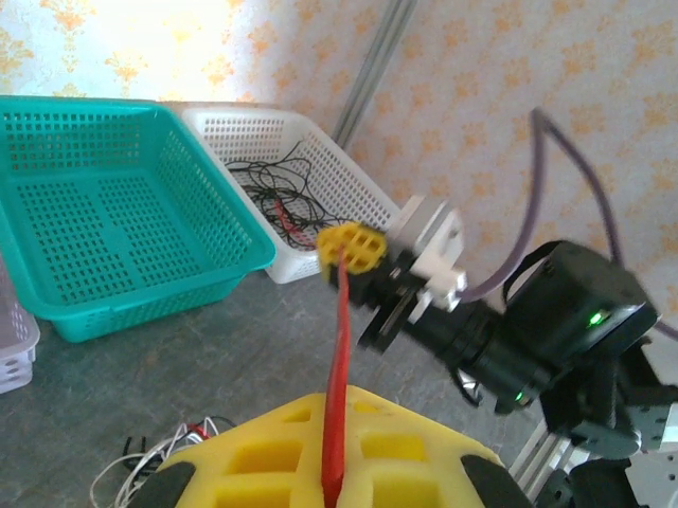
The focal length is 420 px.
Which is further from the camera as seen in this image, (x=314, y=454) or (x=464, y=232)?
(x=464, y=232)

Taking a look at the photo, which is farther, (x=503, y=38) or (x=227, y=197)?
(x=503, y=38)

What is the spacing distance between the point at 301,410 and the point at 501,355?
0.811 ft

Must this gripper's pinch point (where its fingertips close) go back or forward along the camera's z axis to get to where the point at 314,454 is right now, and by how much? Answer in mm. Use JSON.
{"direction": "back", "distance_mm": 29}

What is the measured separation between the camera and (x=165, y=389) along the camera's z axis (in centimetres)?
44.6

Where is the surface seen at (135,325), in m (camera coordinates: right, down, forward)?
(-0.230, 0.082, 0.481)

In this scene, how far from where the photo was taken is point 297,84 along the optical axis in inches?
31.88

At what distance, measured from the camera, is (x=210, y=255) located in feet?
1.954

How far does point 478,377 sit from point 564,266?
0.342 ft

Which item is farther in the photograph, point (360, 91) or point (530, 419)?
point (360, 91)

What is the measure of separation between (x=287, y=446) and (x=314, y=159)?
76.8 cm

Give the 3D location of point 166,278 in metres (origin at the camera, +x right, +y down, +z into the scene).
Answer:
(-0.218, 0.031, 0.543)

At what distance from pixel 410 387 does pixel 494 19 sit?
0.626m

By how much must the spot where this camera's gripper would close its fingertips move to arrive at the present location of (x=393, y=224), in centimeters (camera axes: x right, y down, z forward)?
(3.6, -5.4, 16.8)

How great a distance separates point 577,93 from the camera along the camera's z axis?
0.649 metres

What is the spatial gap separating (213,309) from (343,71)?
22.94 inches

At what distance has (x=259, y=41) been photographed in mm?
690

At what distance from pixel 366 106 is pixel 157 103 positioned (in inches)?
18.05

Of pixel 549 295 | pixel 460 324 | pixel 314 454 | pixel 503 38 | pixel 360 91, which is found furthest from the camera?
pixel 360 91

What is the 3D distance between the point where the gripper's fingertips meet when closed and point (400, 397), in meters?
0.502

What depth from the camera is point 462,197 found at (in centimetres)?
82.6

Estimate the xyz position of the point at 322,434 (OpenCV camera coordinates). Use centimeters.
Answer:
(-0.2, 3.0, 7.0)

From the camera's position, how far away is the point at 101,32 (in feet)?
1.760

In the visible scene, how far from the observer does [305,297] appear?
62.2 cm

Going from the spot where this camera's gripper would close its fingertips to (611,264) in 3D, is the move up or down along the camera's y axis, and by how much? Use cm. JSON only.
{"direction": "up", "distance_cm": 2.9}

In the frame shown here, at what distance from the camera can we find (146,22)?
562mm

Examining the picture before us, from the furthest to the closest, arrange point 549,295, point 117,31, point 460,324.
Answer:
point 117,31, point 460,324, point 549,295
